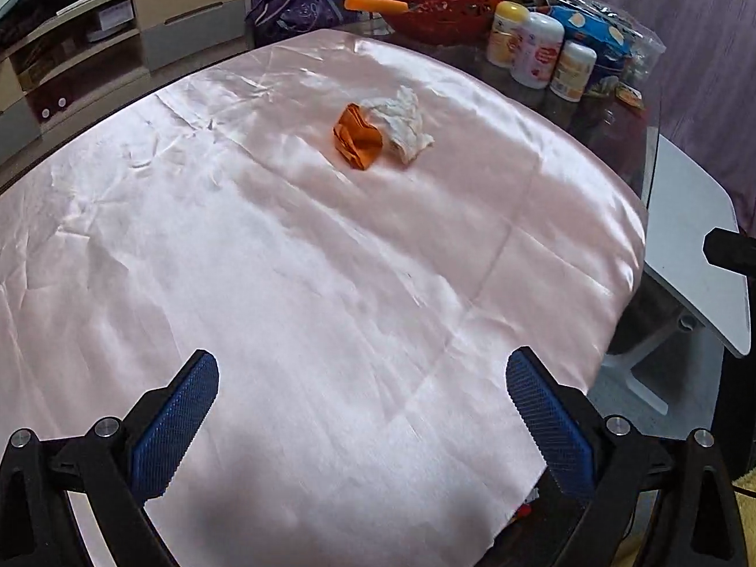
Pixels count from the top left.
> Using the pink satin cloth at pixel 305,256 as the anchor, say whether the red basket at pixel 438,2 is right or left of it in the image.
right
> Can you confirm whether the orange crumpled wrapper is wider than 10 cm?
no
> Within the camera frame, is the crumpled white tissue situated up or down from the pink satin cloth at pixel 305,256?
up
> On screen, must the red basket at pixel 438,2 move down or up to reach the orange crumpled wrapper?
down
